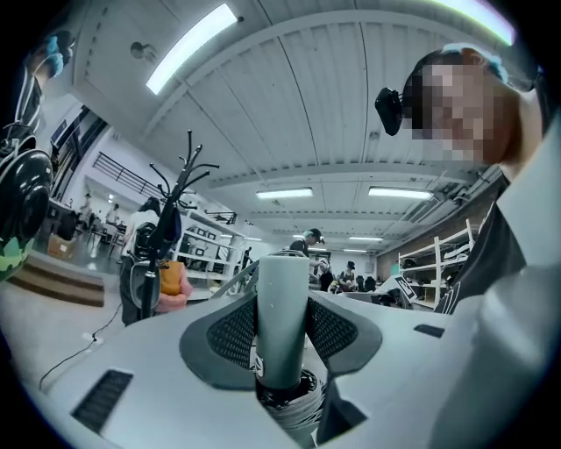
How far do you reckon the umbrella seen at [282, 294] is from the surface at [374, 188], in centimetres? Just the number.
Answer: 239.3
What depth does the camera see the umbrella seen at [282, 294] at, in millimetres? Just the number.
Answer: 81
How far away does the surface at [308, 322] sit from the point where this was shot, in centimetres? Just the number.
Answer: 8.4
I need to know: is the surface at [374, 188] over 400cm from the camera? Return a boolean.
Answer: false
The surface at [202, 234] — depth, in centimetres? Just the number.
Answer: 261.8
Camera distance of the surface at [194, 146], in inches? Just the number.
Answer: 76.2
